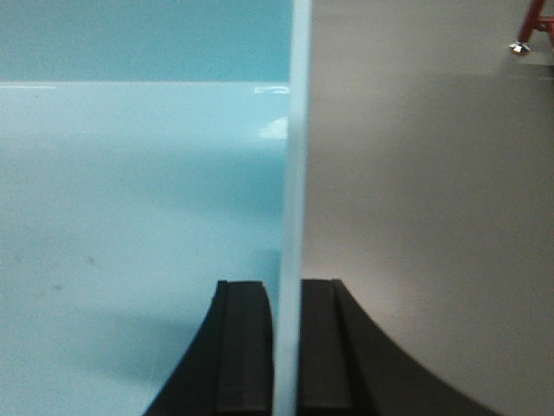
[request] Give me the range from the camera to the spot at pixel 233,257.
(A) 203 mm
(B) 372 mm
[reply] (A)
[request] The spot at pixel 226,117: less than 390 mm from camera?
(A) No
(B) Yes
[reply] (B)
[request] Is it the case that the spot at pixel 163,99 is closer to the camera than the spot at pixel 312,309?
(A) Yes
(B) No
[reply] (B)
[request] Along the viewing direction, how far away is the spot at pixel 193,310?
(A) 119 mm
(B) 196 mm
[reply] (B)
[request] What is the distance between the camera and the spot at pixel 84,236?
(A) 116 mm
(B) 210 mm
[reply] (B)
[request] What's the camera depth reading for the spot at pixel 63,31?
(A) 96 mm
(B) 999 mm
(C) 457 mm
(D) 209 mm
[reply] (D)
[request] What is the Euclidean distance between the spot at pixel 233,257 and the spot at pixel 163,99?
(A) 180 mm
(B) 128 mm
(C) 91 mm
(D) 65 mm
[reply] (C)
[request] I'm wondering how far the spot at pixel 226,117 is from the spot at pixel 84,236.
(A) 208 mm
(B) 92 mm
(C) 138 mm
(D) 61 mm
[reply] (B)
